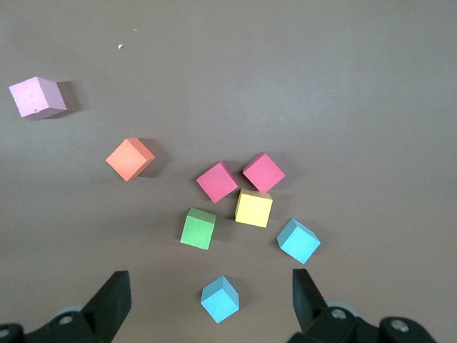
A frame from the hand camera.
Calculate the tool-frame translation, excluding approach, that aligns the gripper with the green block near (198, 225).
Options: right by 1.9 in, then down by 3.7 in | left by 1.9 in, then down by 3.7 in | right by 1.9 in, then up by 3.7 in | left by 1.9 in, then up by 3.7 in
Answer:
left by 1.9 in, then down by 3.7 in
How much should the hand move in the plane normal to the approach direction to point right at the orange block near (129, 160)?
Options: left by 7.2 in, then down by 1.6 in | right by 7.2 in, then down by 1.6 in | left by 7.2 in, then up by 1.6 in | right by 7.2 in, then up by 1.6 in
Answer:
left by 7.2 in, then up by 1.6 in
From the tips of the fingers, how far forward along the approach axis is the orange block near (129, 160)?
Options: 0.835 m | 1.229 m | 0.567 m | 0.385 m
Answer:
0.385 m
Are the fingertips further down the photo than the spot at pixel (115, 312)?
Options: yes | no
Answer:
no
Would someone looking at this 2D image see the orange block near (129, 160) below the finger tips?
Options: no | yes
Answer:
no
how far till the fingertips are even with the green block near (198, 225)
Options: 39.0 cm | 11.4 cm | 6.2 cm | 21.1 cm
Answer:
39.0 cm
